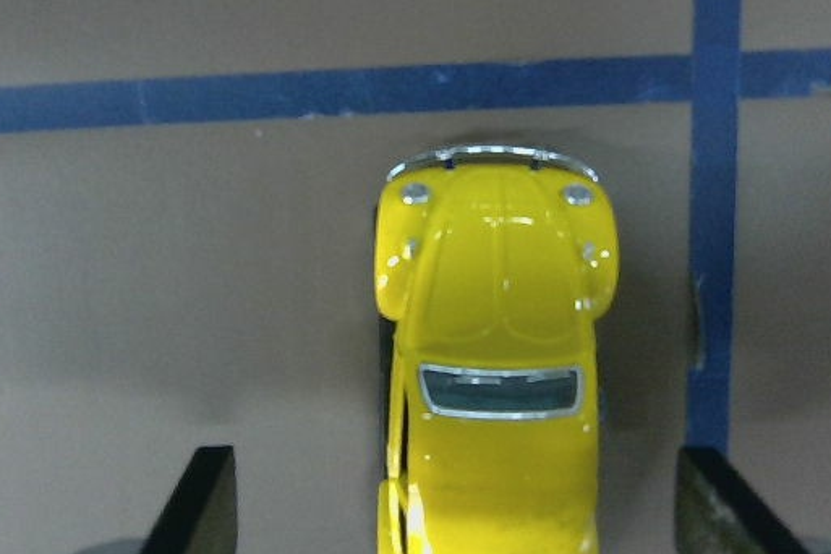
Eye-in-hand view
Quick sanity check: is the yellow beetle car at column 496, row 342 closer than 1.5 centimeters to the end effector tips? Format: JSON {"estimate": false}
